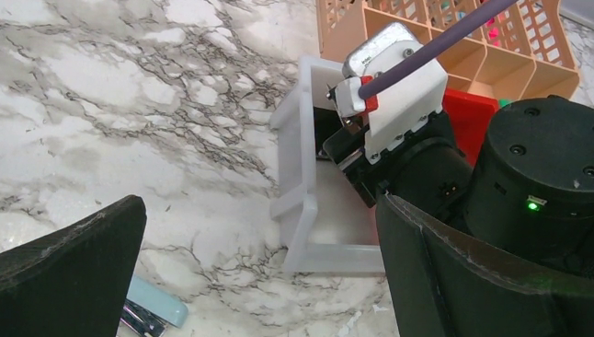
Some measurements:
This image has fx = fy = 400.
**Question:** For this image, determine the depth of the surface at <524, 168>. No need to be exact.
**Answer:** 168 millimeters.

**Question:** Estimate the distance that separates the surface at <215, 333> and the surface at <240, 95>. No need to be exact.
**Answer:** 222 millimeters.

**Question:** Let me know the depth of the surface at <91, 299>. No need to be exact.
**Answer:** 104 millimeters.

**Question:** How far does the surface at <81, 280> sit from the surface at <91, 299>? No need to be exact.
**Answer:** 9 millimeters.

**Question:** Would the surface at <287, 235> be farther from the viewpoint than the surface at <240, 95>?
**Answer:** No.

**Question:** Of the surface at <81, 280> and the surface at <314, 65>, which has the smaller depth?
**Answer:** The surface at <81, 280>.

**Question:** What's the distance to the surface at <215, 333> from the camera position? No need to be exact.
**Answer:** 323 millimeters.

